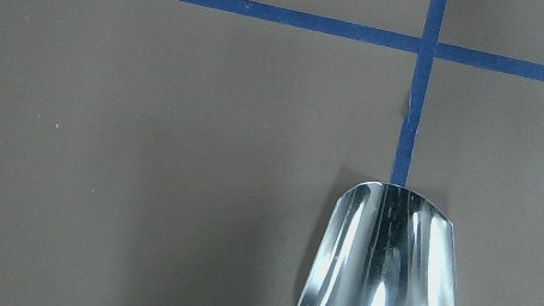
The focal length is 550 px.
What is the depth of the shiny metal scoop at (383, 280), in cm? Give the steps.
True size ≈ 8.7 cm
Edge pixels: (307, 280), (454, 280)
Size in the image = 454 - 307 = 147 px
Depth = focal length · true size / size in the image = 550 · 8.7 / 147 = 32.6 cm
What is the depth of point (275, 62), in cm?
35.2
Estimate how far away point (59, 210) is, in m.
0.349
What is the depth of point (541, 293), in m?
0.340
